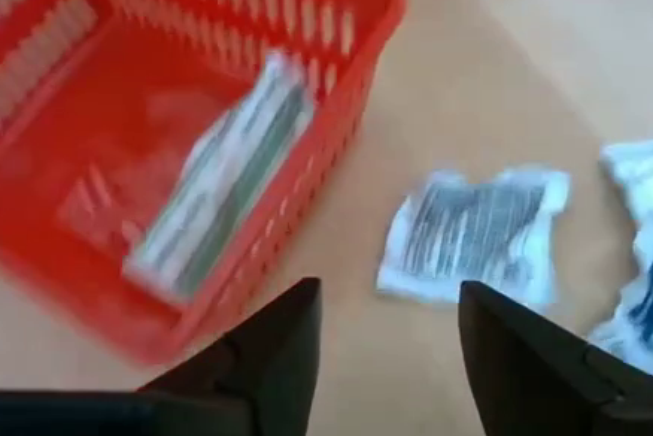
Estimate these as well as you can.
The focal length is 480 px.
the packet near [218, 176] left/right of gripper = left
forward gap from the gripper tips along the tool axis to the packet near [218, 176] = 5.1 cm
